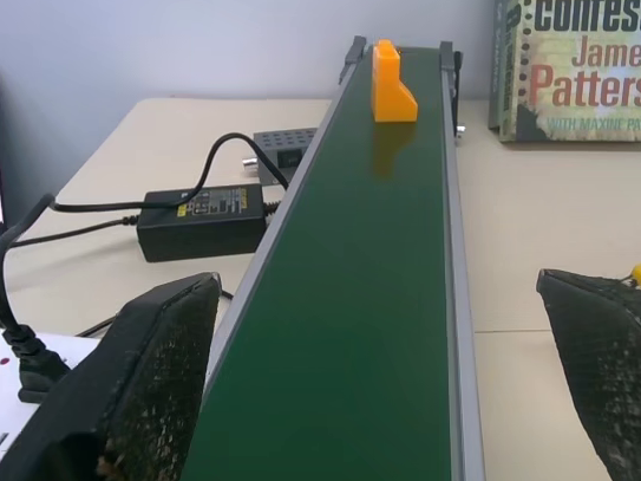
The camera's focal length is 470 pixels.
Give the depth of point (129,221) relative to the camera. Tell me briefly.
Point (129,221) has a depth from the camera of 14.0 in.
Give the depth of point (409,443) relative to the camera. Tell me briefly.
Point (409,443) has a depth from the camera of 5.6 in.
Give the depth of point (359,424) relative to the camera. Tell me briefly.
Point (359,424) has a depth from the camera of 5.8 in.
